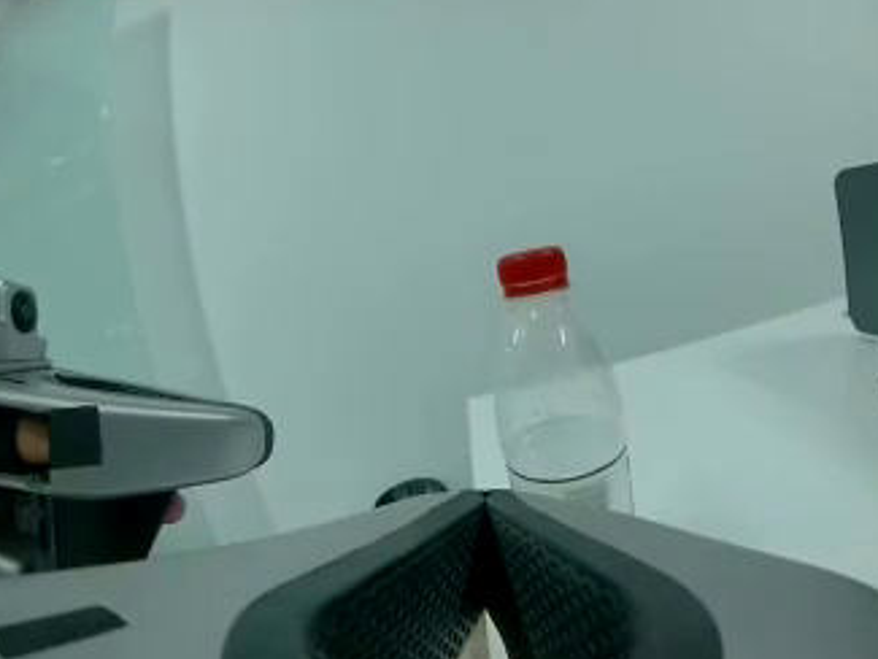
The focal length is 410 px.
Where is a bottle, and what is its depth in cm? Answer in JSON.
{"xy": [557, 387], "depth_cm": 17.5}
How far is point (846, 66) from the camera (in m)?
1.448
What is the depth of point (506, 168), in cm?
129.8
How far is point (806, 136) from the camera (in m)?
1.420
